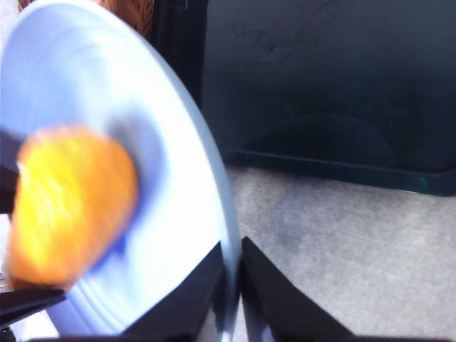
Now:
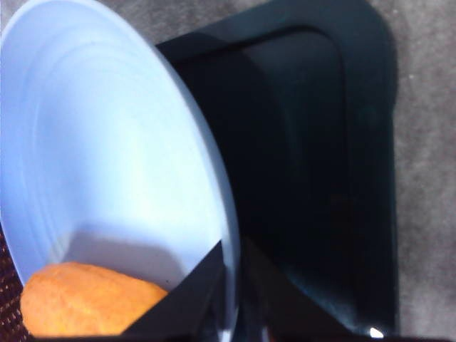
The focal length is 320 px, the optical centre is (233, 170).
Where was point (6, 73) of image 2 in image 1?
out of view
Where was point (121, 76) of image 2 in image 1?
out of view
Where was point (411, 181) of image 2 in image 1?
out of view
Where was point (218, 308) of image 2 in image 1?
on the gripper
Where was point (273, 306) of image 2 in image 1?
on the gripper
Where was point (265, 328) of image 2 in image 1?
on the gripper
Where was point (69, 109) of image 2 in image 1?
out of view
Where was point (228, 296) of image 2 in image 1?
on the gripper
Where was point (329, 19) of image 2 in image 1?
out of view
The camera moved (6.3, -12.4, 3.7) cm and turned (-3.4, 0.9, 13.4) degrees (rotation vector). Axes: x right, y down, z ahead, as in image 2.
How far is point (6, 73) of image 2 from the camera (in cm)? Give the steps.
Same point in image 1: out of view, so can't triangulate
Depth by eye ≈ 18.3 cm
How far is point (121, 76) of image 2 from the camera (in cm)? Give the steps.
Same point in image 1: out of view, so can't triangulate
Depth by eye ≈ 15.0 cm
